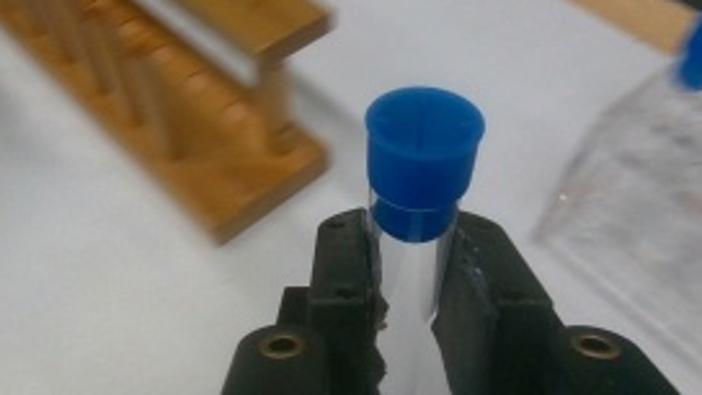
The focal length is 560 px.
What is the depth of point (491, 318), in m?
0.07
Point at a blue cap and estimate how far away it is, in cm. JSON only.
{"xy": [424, 158], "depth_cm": 6.5}
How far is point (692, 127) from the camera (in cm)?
19.8
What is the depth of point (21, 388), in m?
0.20
